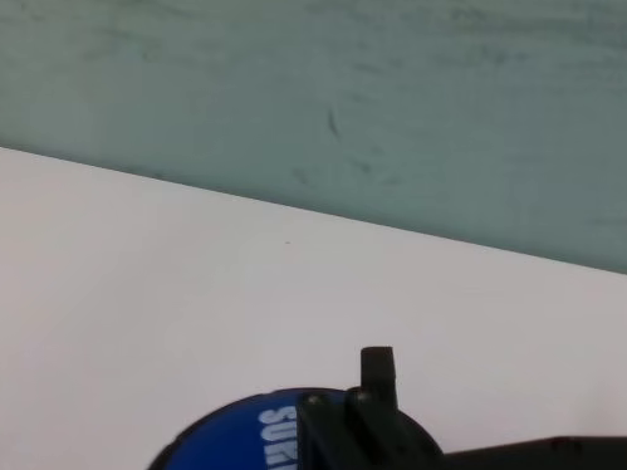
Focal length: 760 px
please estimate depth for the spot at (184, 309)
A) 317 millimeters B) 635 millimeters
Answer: A)
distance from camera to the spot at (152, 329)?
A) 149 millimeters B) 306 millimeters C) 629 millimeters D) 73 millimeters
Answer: B)
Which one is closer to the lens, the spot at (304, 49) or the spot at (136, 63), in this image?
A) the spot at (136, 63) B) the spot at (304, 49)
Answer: B)
